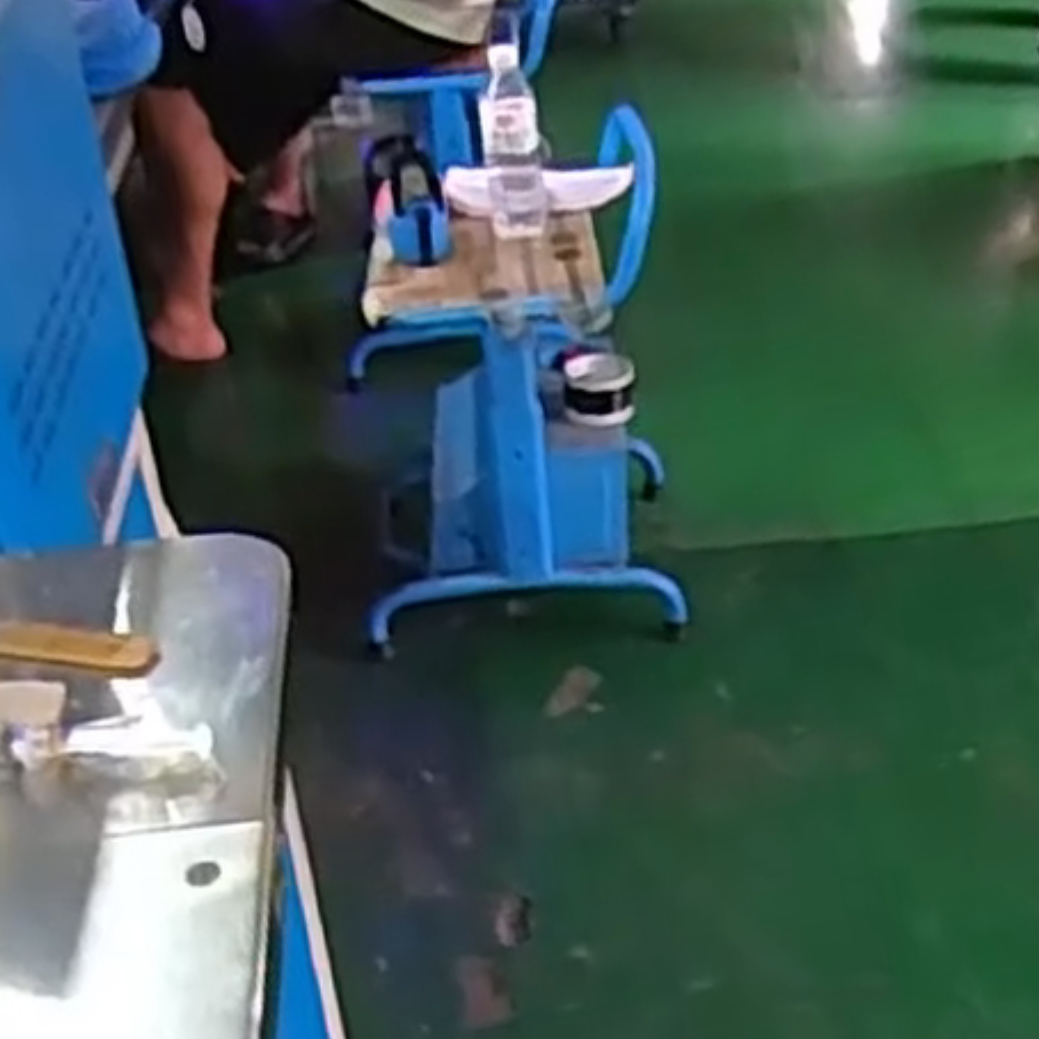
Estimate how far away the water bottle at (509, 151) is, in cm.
186.3
